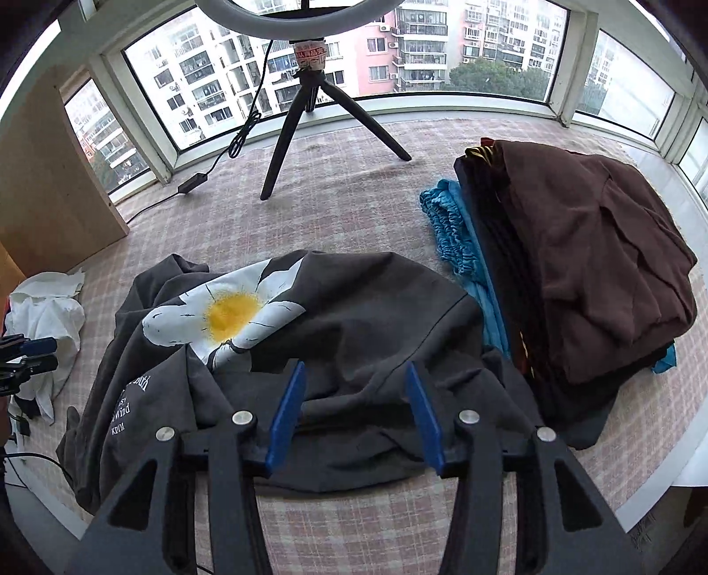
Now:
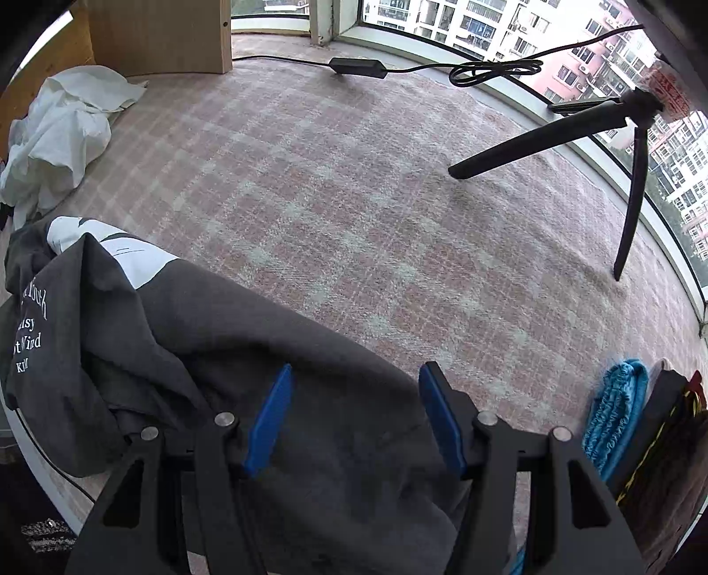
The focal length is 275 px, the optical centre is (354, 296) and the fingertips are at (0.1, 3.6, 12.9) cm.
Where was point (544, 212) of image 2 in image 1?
[325, 173]
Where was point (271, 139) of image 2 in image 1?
[174, 249]
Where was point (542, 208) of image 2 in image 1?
[323, 172]
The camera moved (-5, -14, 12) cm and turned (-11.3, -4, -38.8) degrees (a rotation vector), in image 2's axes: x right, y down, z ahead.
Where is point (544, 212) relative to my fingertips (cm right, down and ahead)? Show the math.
Match in image 1: (325, 173)
Lens distortion: large, but it has little effect on this depth
With the camera's turn undone = (325, 173) rotated by (11.3, 4, 38.8) degrees = (454, 121)
Disparity in y = 121 - 212 = -91 px
Pixels from centre = 121 - 296 = -175 px
Depth = (focal length · move down - pixels from centre · move ahead) / disparity = (275 · (-14) - (-175) · 12) / (-91) = (-3850 - (-2100)) / (-91) = -1750 / (-91) = 19.2 cm
Right of the camera ≈ 16.8 cm
Down from the camera ≈ -7.4 cm
From the fingertips = (right, down, depth) - fingertips = (16.8, -7.4, 19.2) - (0.1, 3.6, 12.9) = (16.7, -11.0, 6.3) cm
Between the fingers? no
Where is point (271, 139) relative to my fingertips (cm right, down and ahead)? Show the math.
Match in image 1: (174, 249)
Lens distortion: too large to triangulate
Depth by eye ≈ 20.0 cm
Right of the camera ≈ -7.1 cm
Down from the camera ≈ -13.5 cm
From the fingertips = (right, down, depth) - fingertips = (-7.1, -13.5, 20.0) - (0.1, 3.6, 12.9) = (-7.2, -17.1, 7.1) cm
Between the fingers? no
